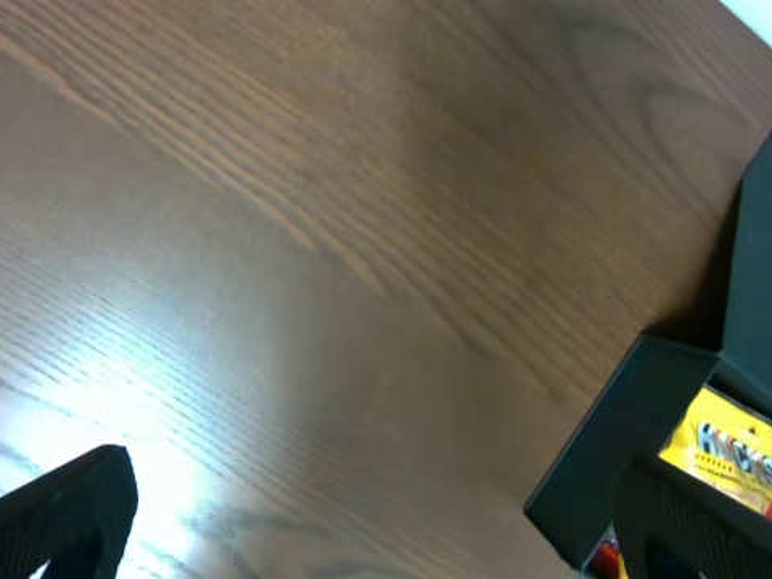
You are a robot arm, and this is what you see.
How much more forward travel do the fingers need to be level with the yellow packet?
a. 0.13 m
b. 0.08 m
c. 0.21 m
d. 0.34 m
c.
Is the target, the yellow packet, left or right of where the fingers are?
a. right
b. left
a.
